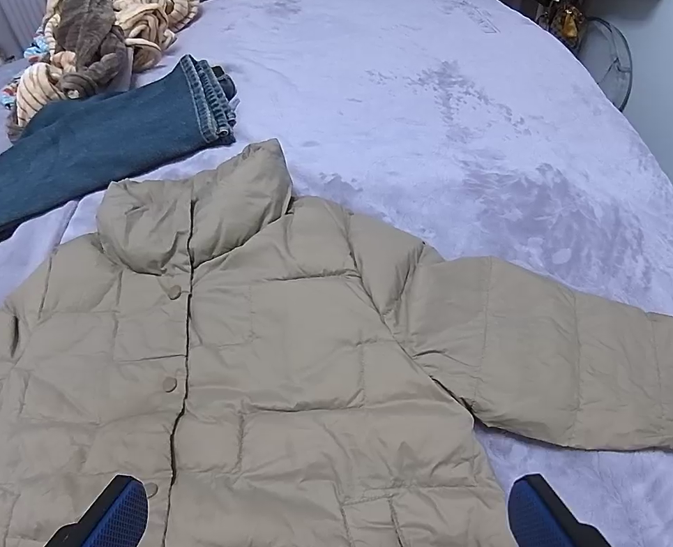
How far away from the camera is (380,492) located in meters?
0.295

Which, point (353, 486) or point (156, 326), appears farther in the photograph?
point (156, 326)

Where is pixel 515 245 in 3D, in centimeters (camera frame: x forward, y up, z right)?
(45.7, 3.8, 20.1)

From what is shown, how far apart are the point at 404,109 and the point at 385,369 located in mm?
447

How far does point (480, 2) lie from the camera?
93.0cm

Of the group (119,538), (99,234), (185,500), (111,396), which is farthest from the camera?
(99,234)

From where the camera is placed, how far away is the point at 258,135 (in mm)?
599

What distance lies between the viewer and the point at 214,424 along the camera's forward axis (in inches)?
13.11

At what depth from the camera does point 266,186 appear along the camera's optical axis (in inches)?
16.96

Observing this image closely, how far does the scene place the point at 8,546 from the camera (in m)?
0.251

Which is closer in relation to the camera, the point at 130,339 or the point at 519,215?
the point at 130,339

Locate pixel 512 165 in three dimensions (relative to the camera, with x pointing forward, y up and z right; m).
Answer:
(0.541, 0.154, 0.236)

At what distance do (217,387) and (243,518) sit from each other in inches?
4.84

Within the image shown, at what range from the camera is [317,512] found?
0.283 meters

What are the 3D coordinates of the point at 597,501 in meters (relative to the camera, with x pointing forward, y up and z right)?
(0.290, -0.188, 0.237)

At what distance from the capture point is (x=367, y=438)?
31.7 cm

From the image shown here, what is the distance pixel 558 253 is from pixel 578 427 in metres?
0.207

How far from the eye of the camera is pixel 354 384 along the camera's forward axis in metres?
0.346

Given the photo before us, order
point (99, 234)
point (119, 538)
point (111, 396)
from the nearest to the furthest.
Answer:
point (119, 538) → point (111, 396) → point (99, 234)

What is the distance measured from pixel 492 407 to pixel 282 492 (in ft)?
0.603

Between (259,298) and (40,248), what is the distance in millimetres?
360

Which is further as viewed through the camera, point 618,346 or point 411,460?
point 618,346

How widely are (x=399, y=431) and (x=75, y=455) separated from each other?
288mm
